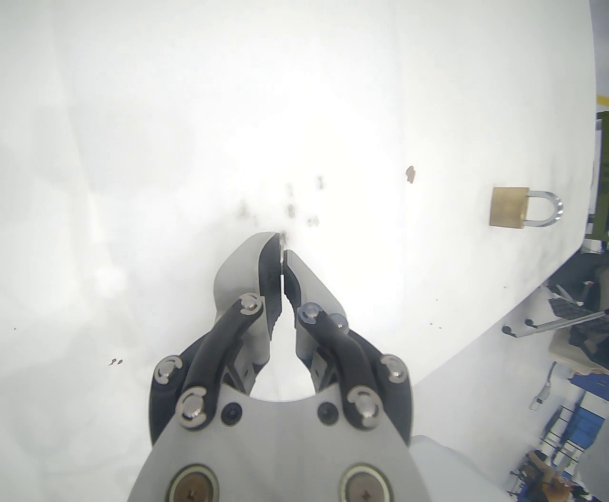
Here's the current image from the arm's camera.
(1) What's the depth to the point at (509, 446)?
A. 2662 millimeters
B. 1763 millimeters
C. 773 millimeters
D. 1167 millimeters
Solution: A.
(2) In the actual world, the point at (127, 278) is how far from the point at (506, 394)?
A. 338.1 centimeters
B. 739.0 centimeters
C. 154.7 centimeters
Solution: A.
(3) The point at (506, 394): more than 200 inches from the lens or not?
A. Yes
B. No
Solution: B.
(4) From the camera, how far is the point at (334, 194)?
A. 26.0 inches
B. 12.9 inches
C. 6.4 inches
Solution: C.
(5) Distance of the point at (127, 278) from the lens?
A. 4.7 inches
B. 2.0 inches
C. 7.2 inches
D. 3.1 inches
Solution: A.
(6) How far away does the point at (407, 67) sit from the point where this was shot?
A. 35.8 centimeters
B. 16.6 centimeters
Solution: B.
